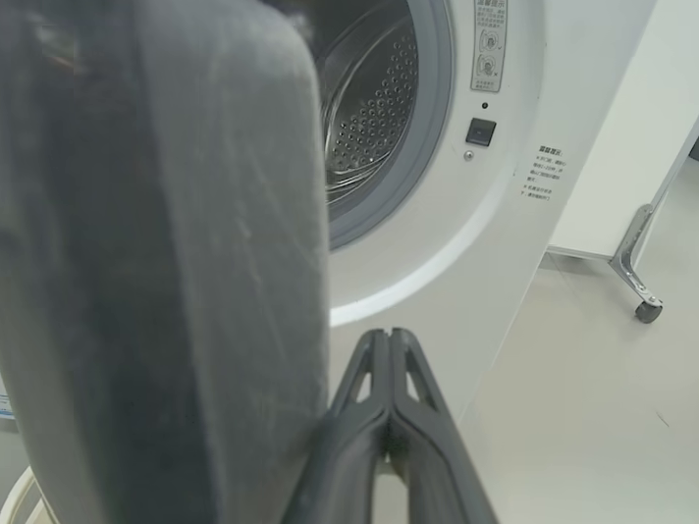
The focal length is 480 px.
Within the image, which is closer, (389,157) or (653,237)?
(389,157)

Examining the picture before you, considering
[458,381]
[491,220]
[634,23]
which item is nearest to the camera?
[634,23]

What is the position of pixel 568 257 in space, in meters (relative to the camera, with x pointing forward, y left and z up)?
(1.331, -0.619, 0.012)

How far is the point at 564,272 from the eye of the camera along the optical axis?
4.120 ft

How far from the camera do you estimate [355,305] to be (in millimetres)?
508

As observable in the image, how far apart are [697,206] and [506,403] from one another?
1787 millimetres

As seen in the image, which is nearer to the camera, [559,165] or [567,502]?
[559,165]

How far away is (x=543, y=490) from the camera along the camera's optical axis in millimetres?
671

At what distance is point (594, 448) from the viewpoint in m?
0.752

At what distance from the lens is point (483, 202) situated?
1.454 ft

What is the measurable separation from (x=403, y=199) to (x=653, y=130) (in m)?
0.914

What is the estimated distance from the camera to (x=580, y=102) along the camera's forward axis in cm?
38.0

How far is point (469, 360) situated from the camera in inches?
21.11

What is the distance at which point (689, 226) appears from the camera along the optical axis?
175.1 cm

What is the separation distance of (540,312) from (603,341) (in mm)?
146

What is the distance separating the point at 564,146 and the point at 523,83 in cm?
6.3

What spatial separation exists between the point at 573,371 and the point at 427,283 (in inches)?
23.61

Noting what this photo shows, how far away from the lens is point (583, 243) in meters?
1.207

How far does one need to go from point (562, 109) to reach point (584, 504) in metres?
0.575

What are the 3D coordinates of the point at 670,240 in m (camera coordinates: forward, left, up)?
(1.591, -1.106, 0.074)

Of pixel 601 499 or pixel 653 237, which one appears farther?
pixel 653 237

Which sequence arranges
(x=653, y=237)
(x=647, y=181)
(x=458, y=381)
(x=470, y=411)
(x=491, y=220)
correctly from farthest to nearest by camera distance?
(x=653, y=237) → (x=647, y=181) → (x=470, y=411) → (x=458, y=381) → (x=491, y=220)

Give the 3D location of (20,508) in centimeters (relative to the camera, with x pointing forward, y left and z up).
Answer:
(40.7, 27.4, -20.5)
